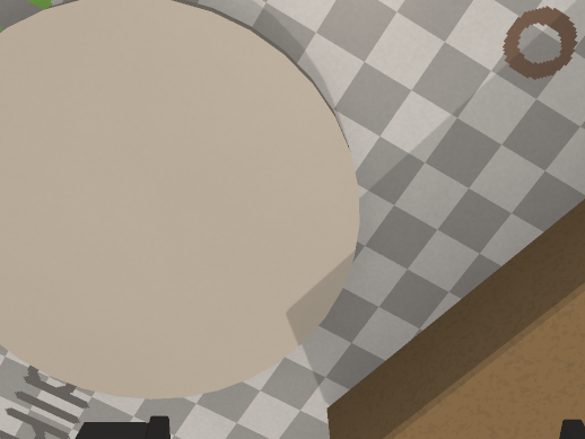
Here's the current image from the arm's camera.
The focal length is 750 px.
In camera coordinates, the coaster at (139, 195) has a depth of 14.2 cm.
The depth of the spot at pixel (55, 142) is 13.7 cm.
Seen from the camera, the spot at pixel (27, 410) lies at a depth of 16.8 cm.
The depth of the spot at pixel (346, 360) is 16.4 cm.
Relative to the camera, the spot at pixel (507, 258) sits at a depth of 15.4 cm.
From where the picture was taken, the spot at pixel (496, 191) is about 14.8 cm away.
